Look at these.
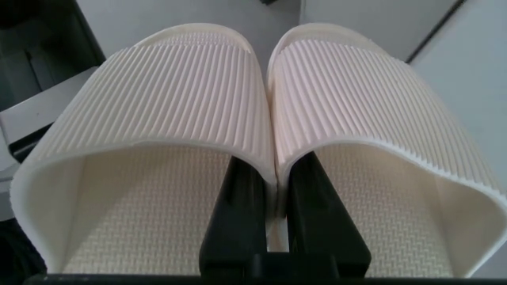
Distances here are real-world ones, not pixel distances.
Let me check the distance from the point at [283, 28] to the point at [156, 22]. 44.5 centimeters.
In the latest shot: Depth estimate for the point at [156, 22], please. 90.7 centimeters.
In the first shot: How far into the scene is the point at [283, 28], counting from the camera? 84.3 centimeters.
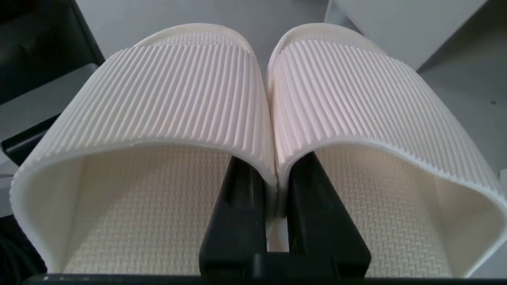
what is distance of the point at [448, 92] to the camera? 57.0 centimeters.
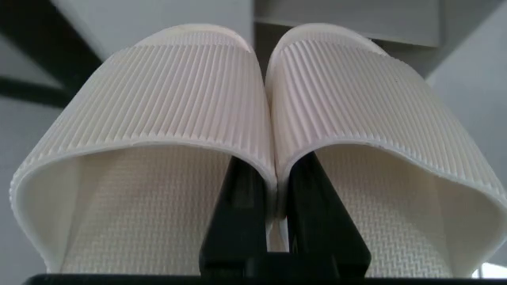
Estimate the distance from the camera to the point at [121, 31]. 32.1 centimeters.
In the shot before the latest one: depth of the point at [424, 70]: 59.6 centimeters.
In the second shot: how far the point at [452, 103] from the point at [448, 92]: 3.0 centimeters.
